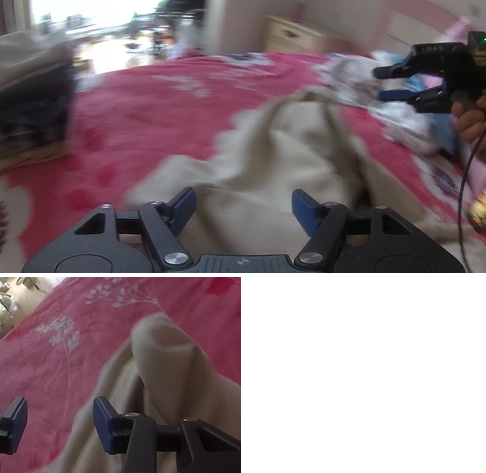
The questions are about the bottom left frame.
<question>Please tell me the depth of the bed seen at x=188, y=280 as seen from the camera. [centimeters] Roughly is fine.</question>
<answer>Approximately 43 centimeters.</answer>
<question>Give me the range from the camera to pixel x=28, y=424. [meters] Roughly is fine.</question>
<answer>Approximately 0.49 meters.</answer>
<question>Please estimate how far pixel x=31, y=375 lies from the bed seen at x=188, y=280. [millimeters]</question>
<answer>It's about 375 millimeters.</answer>
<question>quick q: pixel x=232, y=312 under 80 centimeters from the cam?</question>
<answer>Yes</answer>
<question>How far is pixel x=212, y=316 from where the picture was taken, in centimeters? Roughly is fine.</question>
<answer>Maybe 37 centimeters.</answer>
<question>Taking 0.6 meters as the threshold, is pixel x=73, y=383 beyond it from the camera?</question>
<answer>No</answer>
